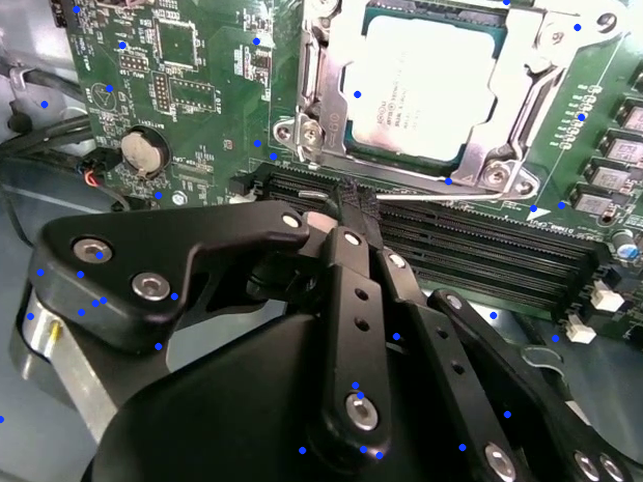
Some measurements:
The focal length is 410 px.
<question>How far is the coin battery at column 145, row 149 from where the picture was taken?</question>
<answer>From where the picture was taken, the coin battery at column 145, row 149 is about 18.3 cm away.</answer>
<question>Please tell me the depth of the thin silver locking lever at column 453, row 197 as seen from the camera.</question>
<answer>Seen from the camera, the thin silver locking lever at column 453, row 197 lies at a depth of 16.1 cm.</answer>
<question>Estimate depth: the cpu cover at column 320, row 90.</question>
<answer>The cpu cover at column 320, row 90 has a depth from the camera of 14.5 cm.</answer>
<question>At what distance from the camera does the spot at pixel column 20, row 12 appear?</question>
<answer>The z-distance from the camera to the spot at pixel column 20, row 12 is 18.0 cm.</answer>
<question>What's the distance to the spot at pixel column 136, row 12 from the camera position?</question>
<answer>The spot at pixel column 136, row 12 appears at a camera distance of 15.2 cm.</answer>
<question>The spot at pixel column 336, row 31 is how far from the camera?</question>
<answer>Seen from the camera, the spot at pixel column 336, row 31 lies at a depth of 13.1 cm.</answer>
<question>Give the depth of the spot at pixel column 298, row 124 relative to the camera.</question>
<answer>Seen from the camera, the spot at pixel column 298, row 124 lies at a depth of 15.6 cm.</answer>
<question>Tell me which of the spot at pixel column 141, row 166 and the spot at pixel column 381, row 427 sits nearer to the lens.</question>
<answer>When the spot at pixel column 141, row 166 and the spot at pixel column 381, row 427 are compared by distance to the camera, the closer is the spot at pixel column 381, row 427.</answer>
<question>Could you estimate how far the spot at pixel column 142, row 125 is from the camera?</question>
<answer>The distance from the camera to the spot at pixel column 142, row 125 is 18.2 cm.</answer>
